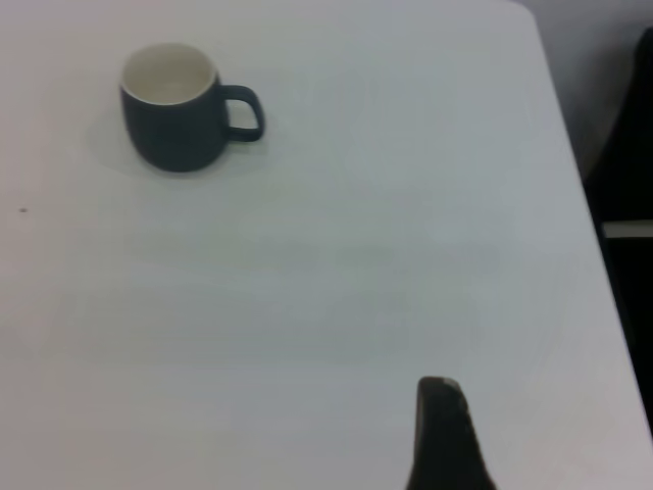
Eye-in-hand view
Question: Checking: how far is the grey cup located at column 180, row 106 from my camera right now? Answer in a sentence.
Answer: In camera coordinates, the grey cup located at column 180, row 106 has a depth of 521mm.

Question: Depth estimate for the spot at column 243, row 19, please. Answer in a sentence.
Answer: Measured from the camera, the spot at column 243, row 19 is 696mm away.

Question: How far is the spot at column 284, row 253 from where the picture was taken? Answer in a sentence.
Answer: The spot at column 284, row 253 lies at roughly 544mm from the camera.

Question: Could you tell me how far apart the grey cup located at column 180, row 106 and the spot at column 305, row 80 really are? Answer in a sentence.
Answer: A straight line from the grey cup located at column 180, row 106 to the spot at column 305, row 80 would be 176mm long.

